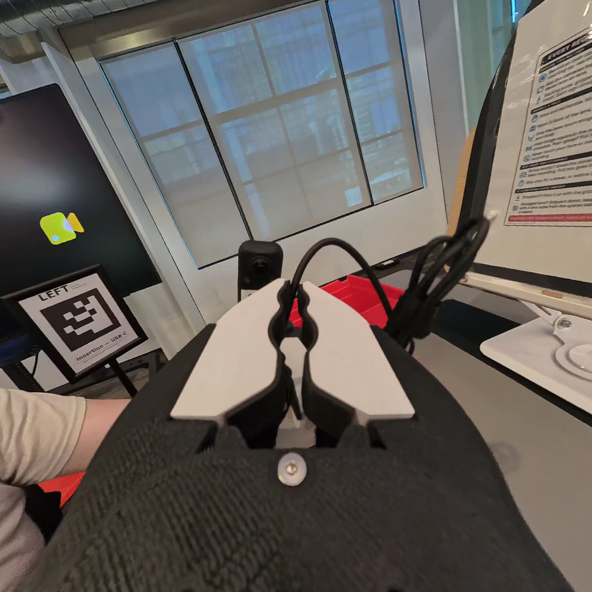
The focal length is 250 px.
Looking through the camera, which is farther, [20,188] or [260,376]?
[20,188]

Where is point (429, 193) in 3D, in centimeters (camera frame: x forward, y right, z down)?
(310.5, 166.4, -128.2)

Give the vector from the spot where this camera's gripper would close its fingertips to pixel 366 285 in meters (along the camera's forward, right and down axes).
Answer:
(0.443, 0.168, -0.019)

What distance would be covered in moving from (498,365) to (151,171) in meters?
3.12

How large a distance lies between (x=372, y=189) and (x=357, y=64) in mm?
1267

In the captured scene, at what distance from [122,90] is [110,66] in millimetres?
194

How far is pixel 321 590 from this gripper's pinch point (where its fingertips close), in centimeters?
12.0

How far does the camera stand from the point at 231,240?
287.6 cm

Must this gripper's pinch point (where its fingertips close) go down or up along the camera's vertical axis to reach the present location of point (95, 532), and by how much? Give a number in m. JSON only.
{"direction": "down", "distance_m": 0.047}

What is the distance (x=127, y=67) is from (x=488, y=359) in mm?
3455

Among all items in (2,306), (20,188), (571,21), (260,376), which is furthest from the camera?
(2,306)

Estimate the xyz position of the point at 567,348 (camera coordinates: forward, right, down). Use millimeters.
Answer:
(352, 385, 74)

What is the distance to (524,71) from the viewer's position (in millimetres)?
287

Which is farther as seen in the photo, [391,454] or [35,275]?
[35,275]

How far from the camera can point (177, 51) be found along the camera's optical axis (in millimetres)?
2327

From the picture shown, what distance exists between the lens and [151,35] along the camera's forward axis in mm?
2205

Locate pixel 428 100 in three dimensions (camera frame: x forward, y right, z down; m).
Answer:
(2.808, 1.493, -2.205)

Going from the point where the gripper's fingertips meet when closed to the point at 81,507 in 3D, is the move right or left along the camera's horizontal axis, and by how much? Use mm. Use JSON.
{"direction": "left", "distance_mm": 40}

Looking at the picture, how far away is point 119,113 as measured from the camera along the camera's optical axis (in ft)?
7.66

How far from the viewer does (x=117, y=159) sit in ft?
7.54

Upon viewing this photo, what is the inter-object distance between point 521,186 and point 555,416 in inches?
10.70

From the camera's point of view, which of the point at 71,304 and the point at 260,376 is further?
the point at 71,304

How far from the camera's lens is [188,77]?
2.40m

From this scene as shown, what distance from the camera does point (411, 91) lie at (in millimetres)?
2769

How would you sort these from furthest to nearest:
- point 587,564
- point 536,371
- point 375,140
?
point 375,140 → point 536,371 → point 587,564

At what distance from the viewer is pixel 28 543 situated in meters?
0.31

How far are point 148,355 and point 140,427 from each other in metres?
1.84
